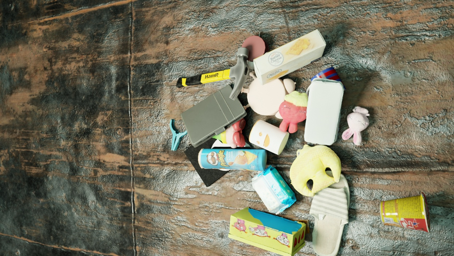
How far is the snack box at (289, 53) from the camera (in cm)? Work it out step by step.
Endpoints: (255, 74), (324, 41)
Real size ≈ 23.1 cm
Apparent size = √((324 - 255)² + (74 - 41)²) = 76 px
Focal length ≈ 330 px
Depth = focal length × real size / apparent size = 330 × 23.1 / 76 = 100.3 cm
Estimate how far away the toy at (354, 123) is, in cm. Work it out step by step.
Endpoints: (360, 106), (346, 140)
Real size ≈ 10.7 cm
Apparent size = √((360 - 346)² + (140 - 106)²) = 37 px
Depth = focal length × real size / apparent size = 330 × 10.7 / 37 = 95.4 cm
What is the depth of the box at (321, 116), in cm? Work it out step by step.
Endpoints: (327, 79), (317, 144)
Real size ≈ 19.4 cm
Apparent size = √((327 - 317)² + (144 - 79)²) = 66 px
Depth = focal length × real size / apparent size = 330 × 19.4 / 66 = 97.0 cm
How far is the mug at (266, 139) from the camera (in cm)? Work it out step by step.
Endpoints: (251, 129), (286, 144)
Real size ≈ 12.2 cm
Apparent size = √((286 - 251)² + (144 - 129)²) = 38 px
Depth = focal length × real size / apparent size = 330 × 12.2 / 38 = 105.9 cm
